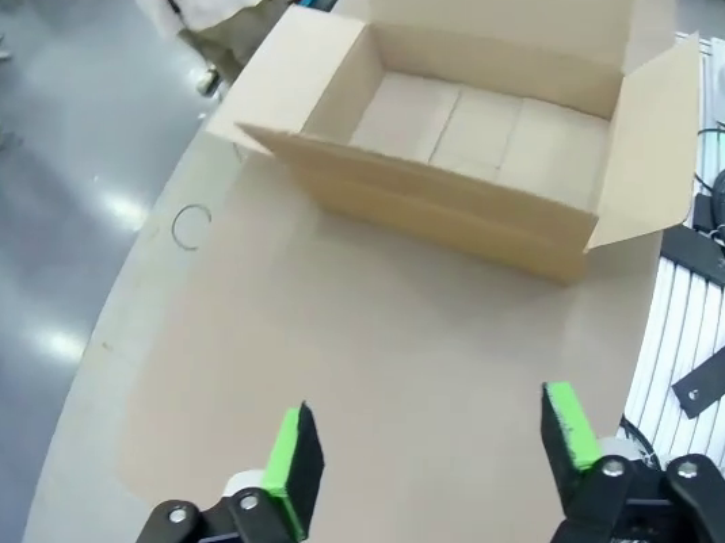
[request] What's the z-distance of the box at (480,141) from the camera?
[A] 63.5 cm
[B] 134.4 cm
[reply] [A] 63.5 cm
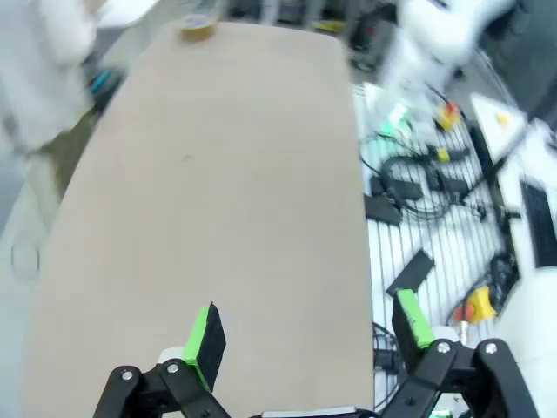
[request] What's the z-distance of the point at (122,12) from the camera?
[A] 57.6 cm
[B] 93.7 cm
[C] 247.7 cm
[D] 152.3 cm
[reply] [B] 93.7 cm
